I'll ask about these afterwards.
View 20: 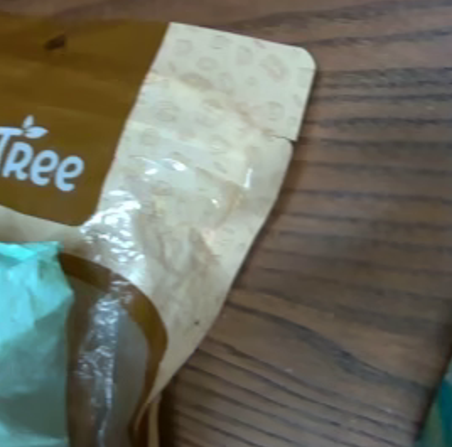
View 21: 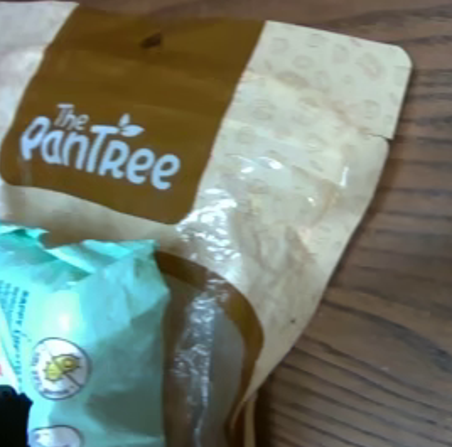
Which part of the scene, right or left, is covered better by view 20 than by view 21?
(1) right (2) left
1
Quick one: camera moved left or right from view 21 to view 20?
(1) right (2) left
1
